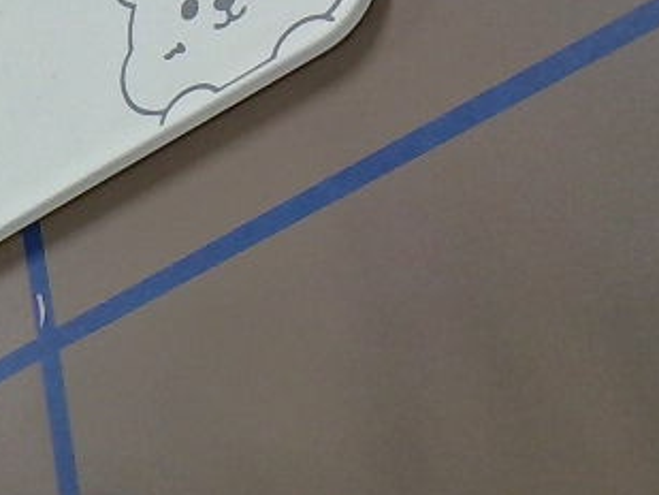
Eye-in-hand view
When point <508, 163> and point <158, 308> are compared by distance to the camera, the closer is point <508, 163>.
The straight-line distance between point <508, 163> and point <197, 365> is 14 cm.
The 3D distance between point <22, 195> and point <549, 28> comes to 24 cm.
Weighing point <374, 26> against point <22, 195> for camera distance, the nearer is point <374, 26>.
